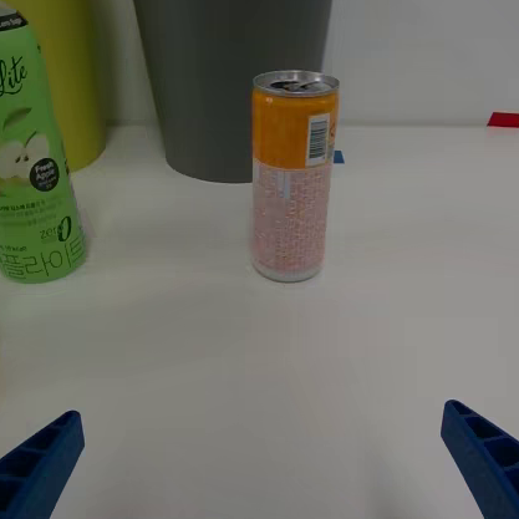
What's the span of the orange can near (294, 176) along its longest direction? Roughly is fine.
About 5 inches, I think.
Do you know how wide the orange can near (294, 176) is? Roughly is fine.
Somewhere near 2 inches.
